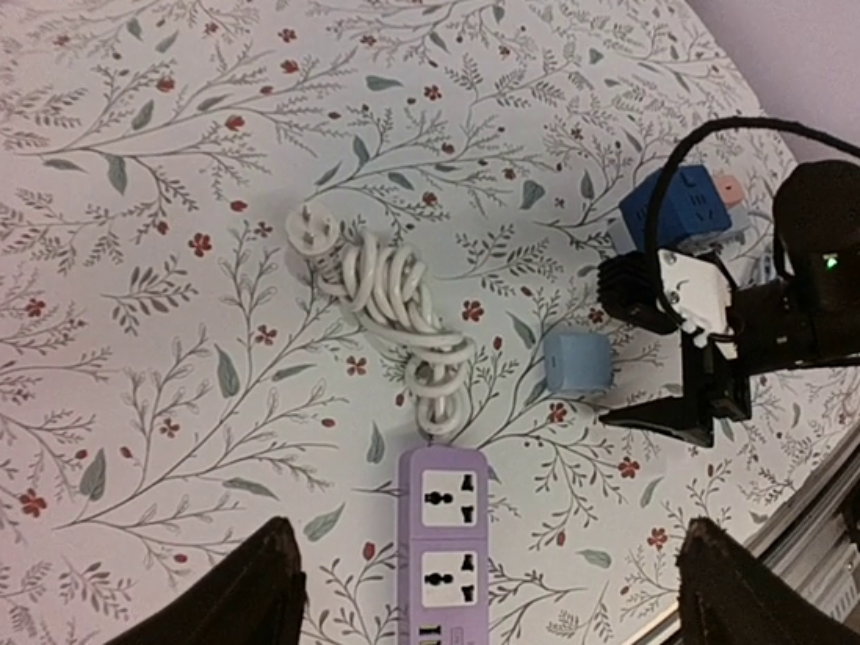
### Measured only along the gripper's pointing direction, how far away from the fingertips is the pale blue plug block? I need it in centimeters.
24.9

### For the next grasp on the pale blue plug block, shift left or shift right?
right

